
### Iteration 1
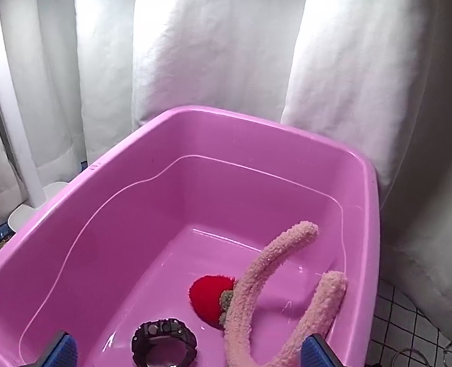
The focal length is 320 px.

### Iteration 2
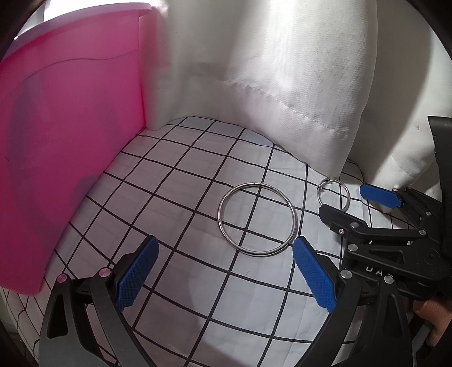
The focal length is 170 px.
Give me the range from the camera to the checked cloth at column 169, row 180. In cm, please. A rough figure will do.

17 cm

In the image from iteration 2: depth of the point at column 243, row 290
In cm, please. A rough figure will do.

11 cm

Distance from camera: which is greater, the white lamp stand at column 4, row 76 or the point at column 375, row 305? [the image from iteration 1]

the white lamp stand at column 4, row 76

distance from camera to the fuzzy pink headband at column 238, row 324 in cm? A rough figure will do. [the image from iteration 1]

31 cm

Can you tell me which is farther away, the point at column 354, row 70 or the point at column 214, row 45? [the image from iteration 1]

the point at column 214, row 45

